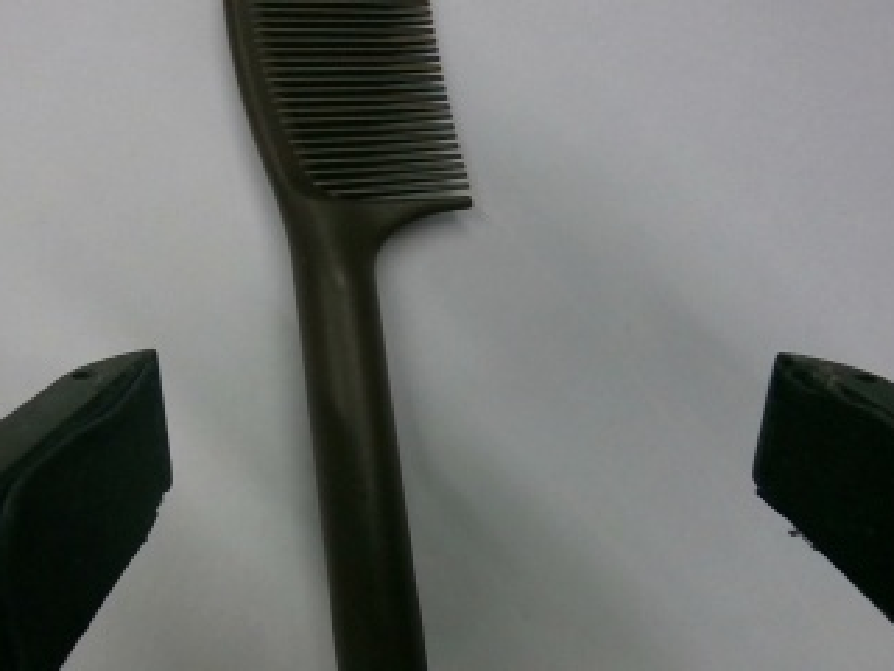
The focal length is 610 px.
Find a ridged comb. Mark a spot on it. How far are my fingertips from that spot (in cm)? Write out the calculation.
Where the fingertips would meet: at (457, 370), depth ≈ 11.2 cm
Ridged comb: at (347, 54), depth ≈ 15.1 cm
Ahead = object depth - fingertip depth = 15.1 - 11.2 = 3.9 cm
Right of the fingertips ≈ -2.4 cm
Down from the fingertips ≈ -7.6 cm
Total distance = sqrt(ahead^2 + right^2 + down^2) = sqrt(3.9^2 + (-2.4)^2 + (-7.6)^2) = 8.9 cm
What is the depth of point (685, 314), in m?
0.157
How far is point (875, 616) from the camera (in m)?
0.154
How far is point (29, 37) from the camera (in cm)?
14.3
